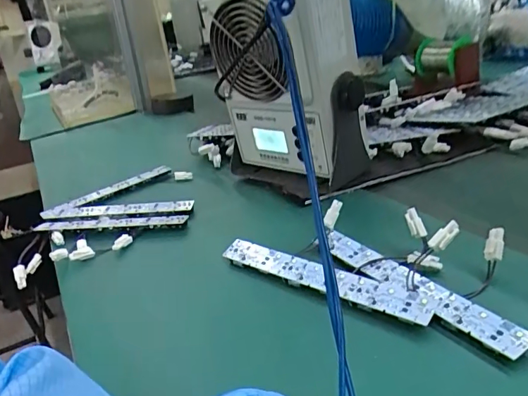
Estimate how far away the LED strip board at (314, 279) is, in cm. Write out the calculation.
Edge pixels: (227, 247), (433, 314)
Physical size ~ 18.1 cm
Size in pixels = sqrt((433 - 227)**2 + (314 - 247)**2) = 217 px
Focal length ~ 460 px
Distance from the camera = focal length * physical size / size in pixels = 460 * 18.1 / 217 = 38.4 cm
